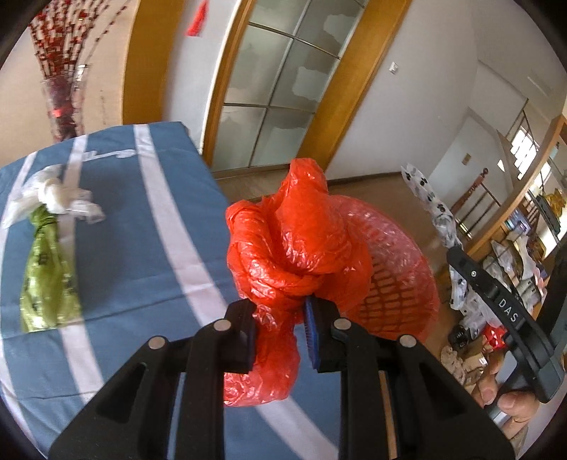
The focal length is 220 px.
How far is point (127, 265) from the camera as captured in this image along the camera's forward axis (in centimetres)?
16.5

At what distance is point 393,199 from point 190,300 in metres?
2.618

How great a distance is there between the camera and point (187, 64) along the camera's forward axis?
555mm

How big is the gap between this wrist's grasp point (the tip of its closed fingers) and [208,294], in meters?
0.084

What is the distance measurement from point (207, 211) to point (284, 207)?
16.6 cm

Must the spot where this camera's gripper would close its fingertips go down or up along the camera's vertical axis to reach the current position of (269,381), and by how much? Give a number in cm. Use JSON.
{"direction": "down", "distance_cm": 3.4}

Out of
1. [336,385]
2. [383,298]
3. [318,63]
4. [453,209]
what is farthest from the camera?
[453,209]

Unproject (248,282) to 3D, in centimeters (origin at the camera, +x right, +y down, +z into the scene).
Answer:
(-1.5, 2.3, 9.5)

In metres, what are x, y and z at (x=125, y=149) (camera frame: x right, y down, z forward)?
(-0.256, -0.134, 0.270)

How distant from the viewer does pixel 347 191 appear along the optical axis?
1992mm

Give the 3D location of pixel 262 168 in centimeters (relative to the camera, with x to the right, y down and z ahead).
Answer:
(-15.2, -50.0, 168.1)

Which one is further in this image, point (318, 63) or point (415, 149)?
point (415, 149)

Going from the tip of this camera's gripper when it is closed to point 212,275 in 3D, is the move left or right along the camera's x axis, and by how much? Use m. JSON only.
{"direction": "left", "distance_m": 0.065}

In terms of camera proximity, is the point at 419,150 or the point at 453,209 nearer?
the point at 419,150

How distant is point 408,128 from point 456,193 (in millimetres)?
3117

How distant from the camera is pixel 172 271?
0.595 feet

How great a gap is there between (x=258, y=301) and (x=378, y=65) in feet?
5.151

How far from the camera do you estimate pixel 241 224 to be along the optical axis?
0.335 ft

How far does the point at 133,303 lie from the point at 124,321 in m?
0.019

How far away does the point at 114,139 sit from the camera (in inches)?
10.91

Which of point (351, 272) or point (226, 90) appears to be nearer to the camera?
point (351, 272)

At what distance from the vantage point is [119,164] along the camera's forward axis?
0.804ft

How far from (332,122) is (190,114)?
1042 millimetres

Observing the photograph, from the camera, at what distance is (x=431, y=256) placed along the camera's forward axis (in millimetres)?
1850

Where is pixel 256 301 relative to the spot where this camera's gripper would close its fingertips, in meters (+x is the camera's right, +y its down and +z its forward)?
(-0.011, -0.004, -0.038)

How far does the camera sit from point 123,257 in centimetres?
16.8

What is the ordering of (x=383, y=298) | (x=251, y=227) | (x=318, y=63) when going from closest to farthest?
(x=251, y=227) < (x=383, y=298) < (x=318, y=63)
